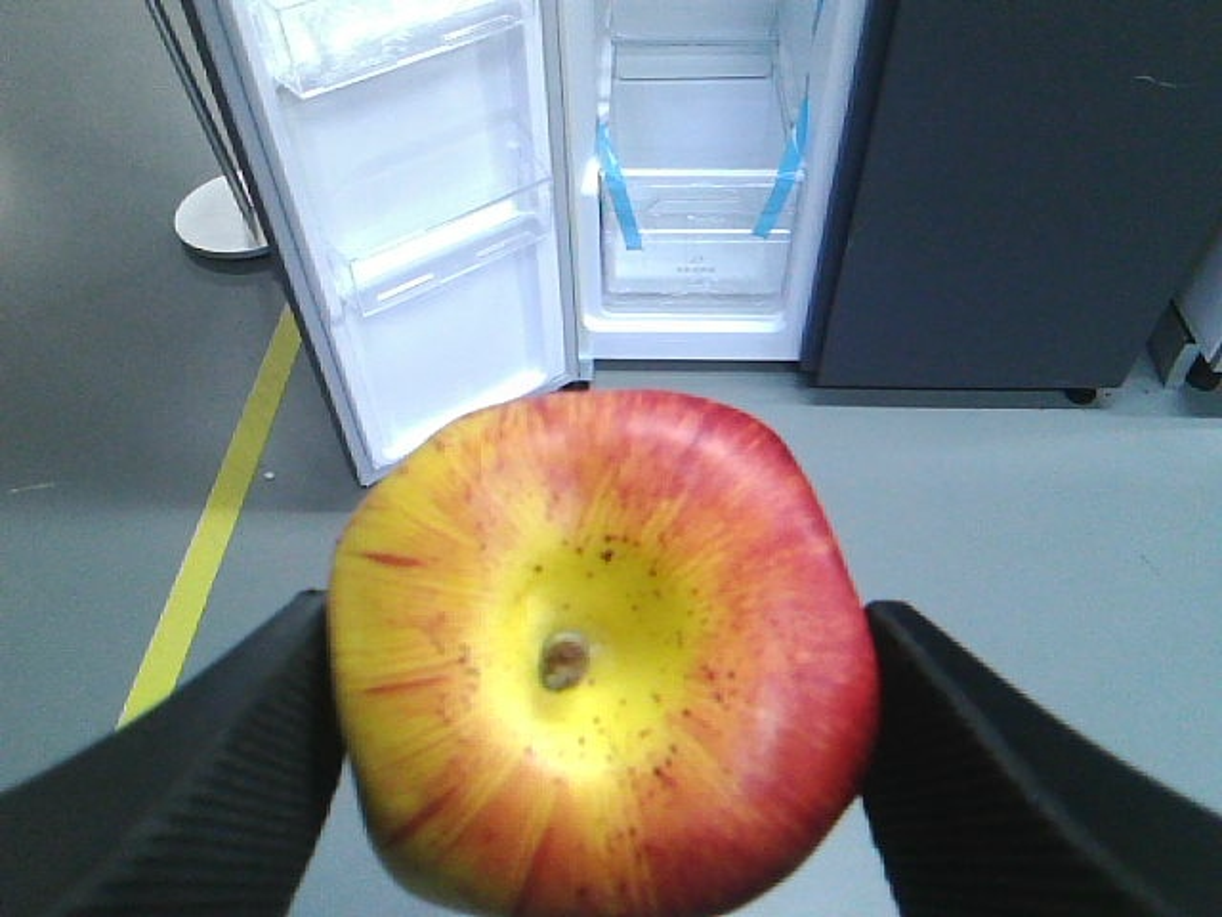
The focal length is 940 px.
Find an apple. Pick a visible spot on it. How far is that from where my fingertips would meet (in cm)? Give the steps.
Where the fingertips would meet: pixel (608, 666), depth ≈ 12.0 cm
Apple: pixel (604, 650), depth ≈ 10.5 cm
Ahead = object depth − fingertip depth = 10.5 − 12.0 = -1.5 cm
Right of the fingertips ≈ 0.0 cm
Down from the fingertips ≈ -0.6 cm
Total distance = √(ahead² + right² + down²) = √((-1.5)² + 0.0² + (-0.6)²) = 1.6 cm
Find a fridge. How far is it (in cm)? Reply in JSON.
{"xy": [510, 191], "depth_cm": 118.0}
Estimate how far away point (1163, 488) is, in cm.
139.7
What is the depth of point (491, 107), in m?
1.09
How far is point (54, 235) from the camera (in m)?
1.90
